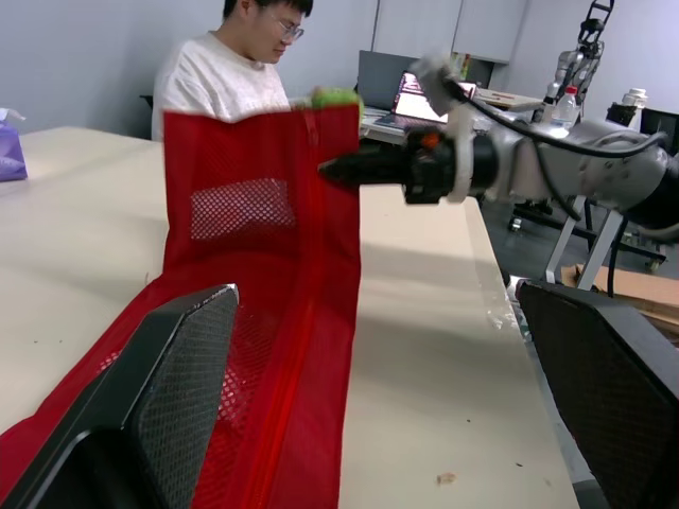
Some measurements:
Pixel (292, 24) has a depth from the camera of 1.019 m.
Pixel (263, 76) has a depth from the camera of 1.105 m.
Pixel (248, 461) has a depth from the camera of 0.213 m.
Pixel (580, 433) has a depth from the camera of 0.077 m.
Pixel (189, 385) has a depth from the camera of 0.073 m.
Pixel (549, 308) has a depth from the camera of 0.089 m.
